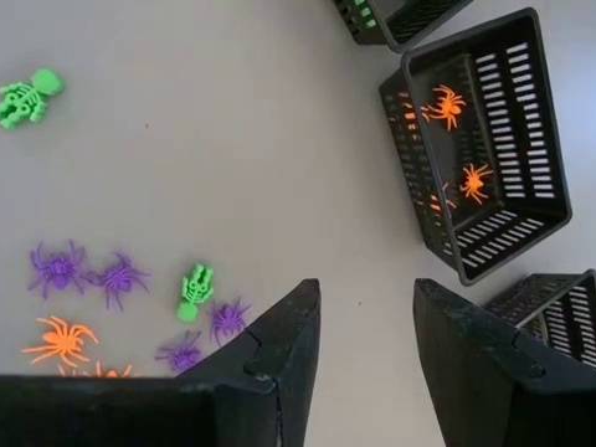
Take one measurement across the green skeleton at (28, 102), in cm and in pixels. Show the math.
Physical size ≈ 2.2 cm
Edges: (18, 82), (37, 121)
Apparent size = sqrt((37 - 18)^2 + (121 - 82)^2) = 43 px
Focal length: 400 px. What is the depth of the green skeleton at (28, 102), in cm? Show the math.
Distance = focal length * physical size / apparent size = 400 * 2.2 / 43 = 20.5 cm
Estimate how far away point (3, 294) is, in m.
0.215
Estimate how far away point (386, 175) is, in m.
0.302
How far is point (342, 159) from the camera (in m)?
0.285
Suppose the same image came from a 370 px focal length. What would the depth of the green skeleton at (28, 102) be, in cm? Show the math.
Distance = focal length * physical size / apparent size = 370 * 2.2 / 43 = 18.9 cm
